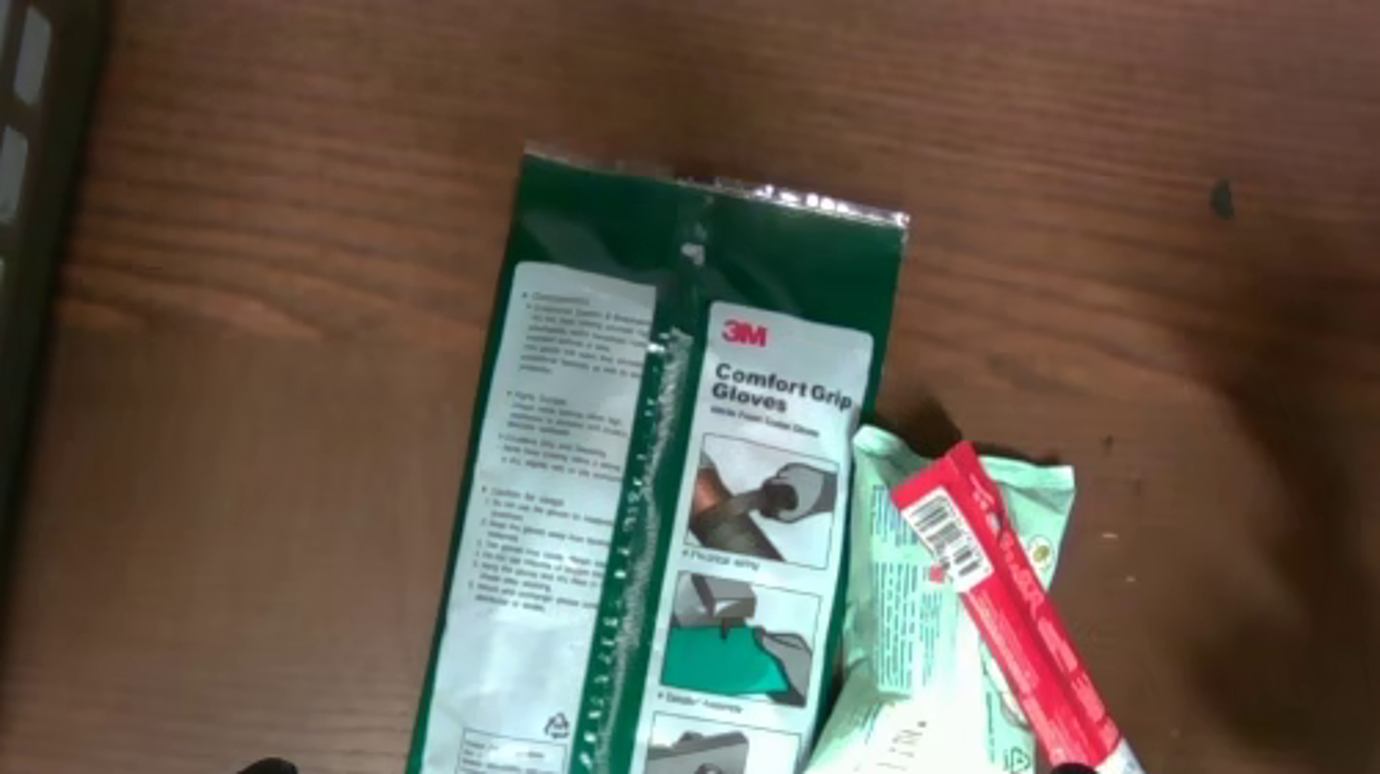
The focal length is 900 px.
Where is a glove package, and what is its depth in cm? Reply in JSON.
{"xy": [656, 552], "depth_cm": 30.1}
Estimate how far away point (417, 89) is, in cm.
31.9
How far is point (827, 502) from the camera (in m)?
0.31
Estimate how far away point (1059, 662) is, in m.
0.30
